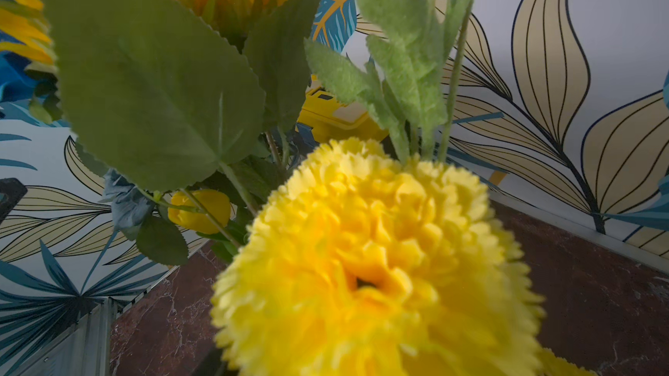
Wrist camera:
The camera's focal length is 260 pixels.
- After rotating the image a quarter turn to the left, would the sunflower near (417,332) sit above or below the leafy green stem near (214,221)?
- Above
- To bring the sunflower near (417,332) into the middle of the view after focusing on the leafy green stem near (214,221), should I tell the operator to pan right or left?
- Right
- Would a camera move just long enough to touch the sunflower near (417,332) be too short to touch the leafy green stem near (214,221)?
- Yes
